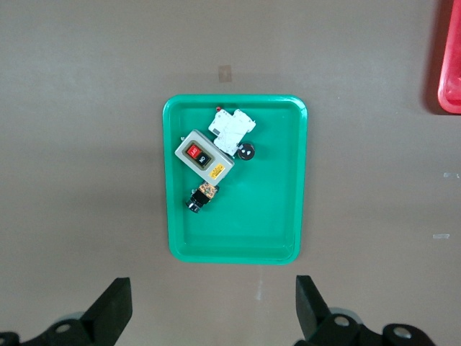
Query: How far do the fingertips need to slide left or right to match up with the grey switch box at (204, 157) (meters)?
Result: 0.041 m to the left.
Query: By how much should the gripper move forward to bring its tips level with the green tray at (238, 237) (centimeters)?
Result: 41.3 cm.
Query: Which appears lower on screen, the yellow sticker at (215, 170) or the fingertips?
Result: The fingertips.
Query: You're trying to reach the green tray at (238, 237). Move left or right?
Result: Right.
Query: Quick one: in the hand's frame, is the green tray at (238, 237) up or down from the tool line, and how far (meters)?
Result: 0.103 m down.
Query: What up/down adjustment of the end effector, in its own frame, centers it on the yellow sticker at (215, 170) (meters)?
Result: 0.042 m up.
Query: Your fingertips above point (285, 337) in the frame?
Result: Yes.
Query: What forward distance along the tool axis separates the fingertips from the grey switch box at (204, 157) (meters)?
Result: 0.341 m.
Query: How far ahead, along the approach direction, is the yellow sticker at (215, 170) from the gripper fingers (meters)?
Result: 0.344 m.
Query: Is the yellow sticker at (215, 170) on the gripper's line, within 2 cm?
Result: No.
